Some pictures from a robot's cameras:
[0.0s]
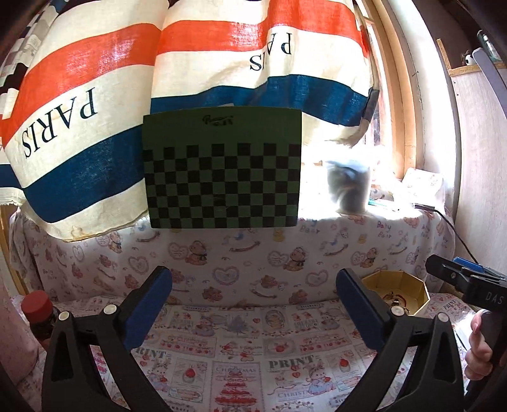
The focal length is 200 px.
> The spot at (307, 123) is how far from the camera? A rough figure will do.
It's roughly 27cm from the lens.
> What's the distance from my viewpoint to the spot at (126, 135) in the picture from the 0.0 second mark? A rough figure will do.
About 17cm from the camera.
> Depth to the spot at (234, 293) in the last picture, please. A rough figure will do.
About 27cm.
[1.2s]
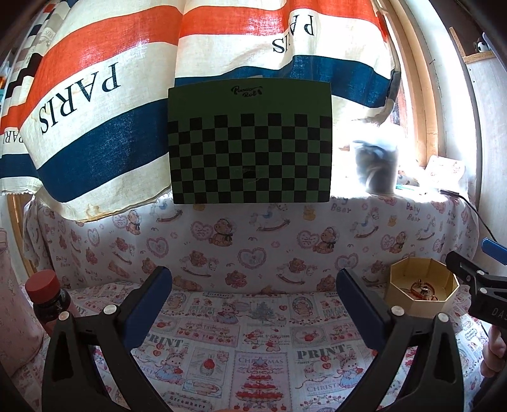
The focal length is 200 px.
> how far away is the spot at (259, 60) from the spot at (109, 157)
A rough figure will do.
That's roughly 25cm.
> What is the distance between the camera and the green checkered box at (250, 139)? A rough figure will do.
Around 18cm.
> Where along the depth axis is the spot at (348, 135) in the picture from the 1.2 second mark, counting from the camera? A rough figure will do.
It's roughly 25cm from the lens.
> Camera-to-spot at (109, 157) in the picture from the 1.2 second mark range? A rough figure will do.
It's about 16cm away.
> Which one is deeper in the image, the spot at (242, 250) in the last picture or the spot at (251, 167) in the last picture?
I'd go with the spot at (242, 250) in the last picture.
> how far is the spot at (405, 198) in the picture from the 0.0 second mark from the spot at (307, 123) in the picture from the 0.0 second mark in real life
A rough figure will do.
About 26cm.
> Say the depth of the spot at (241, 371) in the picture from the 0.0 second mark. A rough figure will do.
The depth is 16cm.
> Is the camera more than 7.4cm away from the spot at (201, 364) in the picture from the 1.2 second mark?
Yes.
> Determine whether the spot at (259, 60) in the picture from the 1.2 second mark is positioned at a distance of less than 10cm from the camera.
No.
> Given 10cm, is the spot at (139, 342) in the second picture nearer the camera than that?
Yes.
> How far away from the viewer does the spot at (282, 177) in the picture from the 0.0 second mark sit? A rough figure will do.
Roughly 20cm.
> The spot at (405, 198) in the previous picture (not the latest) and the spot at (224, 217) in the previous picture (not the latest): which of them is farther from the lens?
The spot at (405, 198) in the previous picture (not the latest).
